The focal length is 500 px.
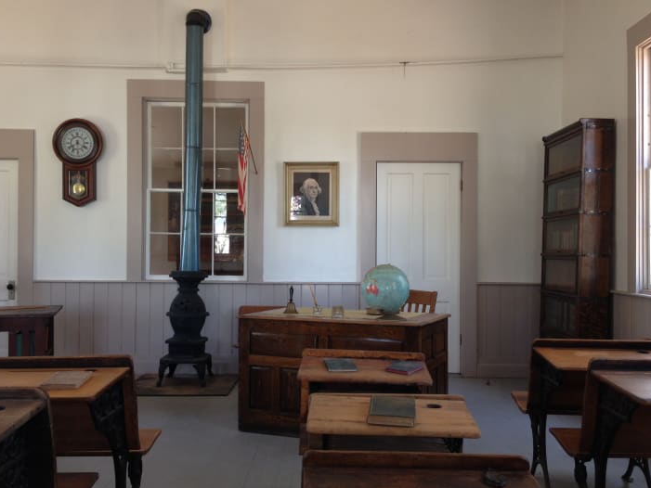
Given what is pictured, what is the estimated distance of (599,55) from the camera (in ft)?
15.8

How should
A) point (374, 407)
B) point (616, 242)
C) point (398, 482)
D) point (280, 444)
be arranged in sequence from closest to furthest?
point (398, 482) < point (374, 407) < point (280, 444) < point (616, 242)

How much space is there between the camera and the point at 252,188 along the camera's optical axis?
568cm

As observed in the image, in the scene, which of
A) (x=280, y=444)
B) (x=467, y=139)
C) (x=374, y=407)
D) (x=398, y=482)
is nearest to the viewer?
(x=398, y=482)

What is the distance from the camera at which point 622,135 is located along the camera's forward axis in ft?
14.4

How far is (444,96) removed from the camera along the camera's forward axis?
5.68m

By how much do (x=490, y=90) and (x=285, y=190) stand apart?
258 cm

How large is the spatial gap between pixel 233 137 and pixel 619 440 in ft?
15.9

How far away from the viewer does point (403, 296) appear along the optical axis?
3.80 meters

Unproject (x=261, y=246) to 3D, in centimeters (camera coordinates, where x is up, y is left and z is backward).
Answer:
(-3, 72, -566)

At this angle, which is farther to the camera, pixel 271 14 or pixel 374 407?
pixel 271 14

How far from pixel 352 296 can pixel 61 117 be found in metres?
3.85

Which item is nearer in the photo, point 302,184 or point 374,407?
point 374,407

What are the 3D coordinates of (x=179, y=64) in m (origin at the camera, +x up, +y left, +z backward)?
(2.02, 1.64, -5.69)

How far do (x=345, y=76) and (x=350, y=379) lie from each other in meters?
4.11

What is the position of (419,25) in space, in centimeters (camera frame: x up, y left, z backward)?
(249, -107, -572)

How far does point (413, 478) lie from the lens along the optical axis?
4.42 ft

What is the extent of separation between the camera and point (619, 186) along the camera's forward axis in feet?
14.6

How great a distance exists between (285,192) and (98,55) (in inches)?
104

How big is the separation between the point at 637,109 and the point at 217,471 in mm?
4290

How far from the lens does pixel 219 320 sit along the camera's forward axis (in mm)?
5689

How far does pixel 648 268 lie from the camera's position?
4121mm

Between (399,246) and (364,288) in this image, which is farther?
(399,246)
